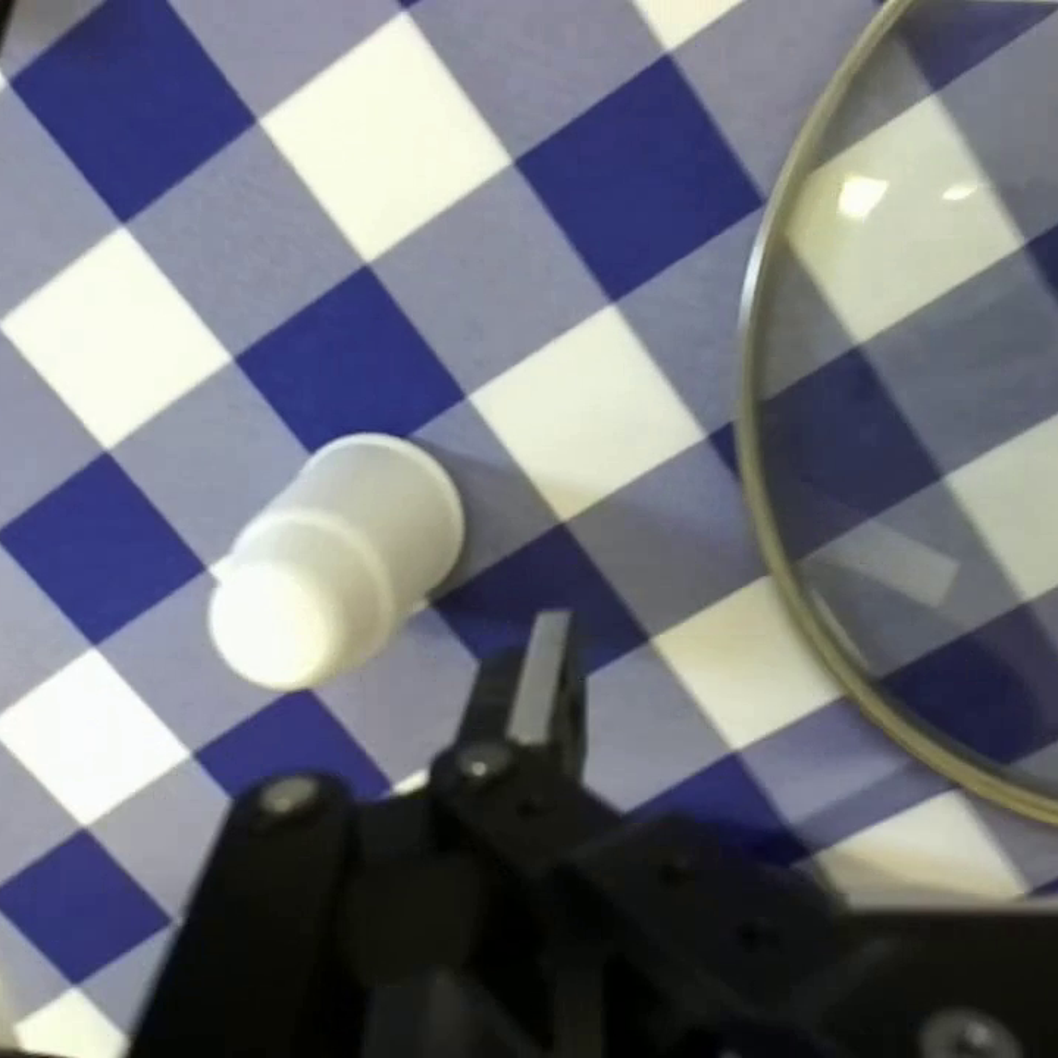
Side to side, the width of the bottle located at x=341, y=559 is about 4.1 cm.
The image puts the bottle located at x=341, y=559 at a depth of 23.1 cm.
